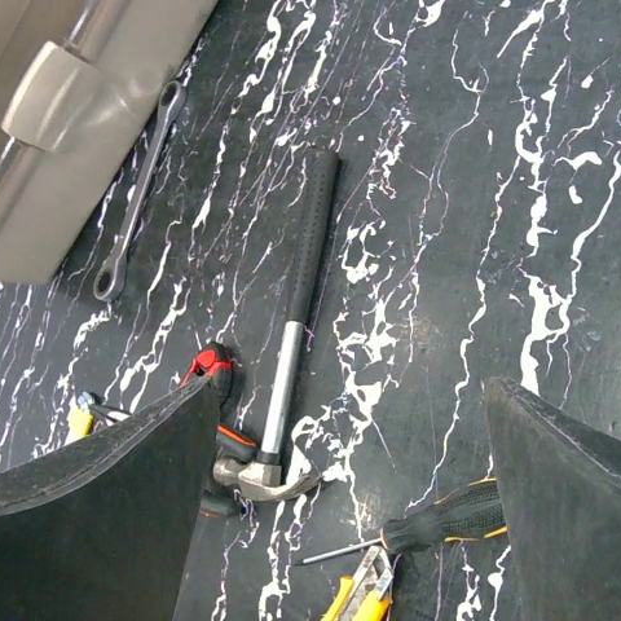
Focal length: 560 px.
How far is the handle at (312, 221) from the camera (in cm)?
40.4
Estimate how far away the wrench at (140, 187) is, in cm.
56.5
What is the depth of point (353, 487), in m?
0.332
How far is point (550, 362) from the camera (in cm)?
28.3
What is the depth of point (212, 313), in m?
0.450
